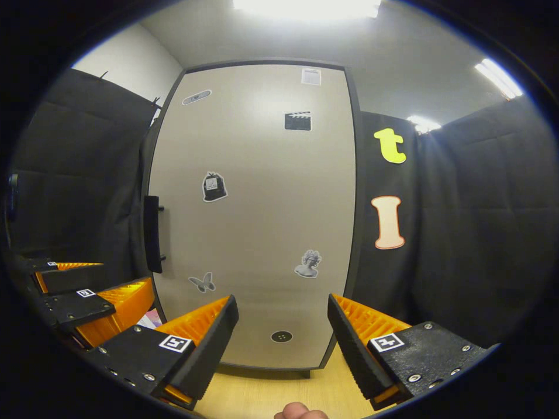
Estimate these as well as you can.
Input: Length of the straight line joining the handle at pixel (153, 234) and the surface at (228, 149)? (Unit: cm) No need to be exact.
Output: About 20 cm.
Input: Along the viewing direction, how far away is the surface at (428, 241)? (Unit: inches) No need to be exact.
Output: About 23 in.
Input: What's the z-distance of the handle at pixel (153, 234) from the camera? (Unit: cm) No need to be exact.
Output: About 25 cm.
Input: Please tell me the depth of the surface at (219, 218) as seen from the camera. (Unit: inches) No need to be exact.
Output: About 11 in.
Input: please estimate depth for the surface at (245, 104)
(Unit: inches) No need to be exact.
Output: About 11 in.
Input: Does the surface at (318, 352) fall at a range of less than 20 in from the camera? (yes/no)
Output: Yes.
